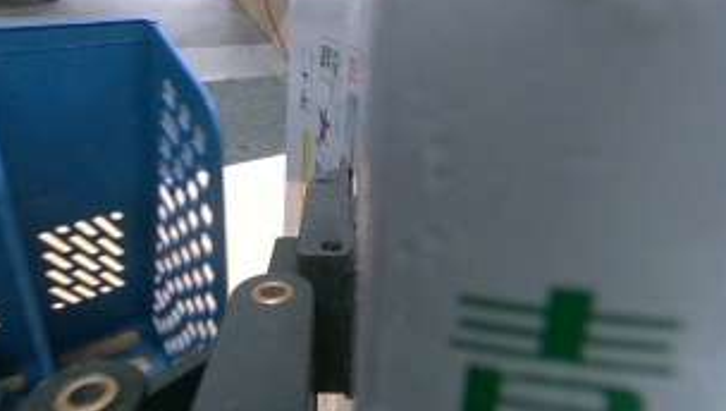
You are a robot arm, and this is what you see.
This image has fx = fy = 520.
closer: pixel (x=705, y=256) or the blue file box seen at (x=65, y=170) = Pixel (x=705, y=256)
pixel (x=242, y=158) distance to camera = 149 cm
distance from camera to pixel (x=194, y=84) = 23 cm
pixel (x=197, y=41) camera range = 184 cm
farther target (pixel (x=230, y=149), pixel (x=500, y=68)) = Pixel (x=230, y=149)
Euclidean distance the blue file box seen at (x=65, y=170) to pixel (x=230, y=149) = 124 cm
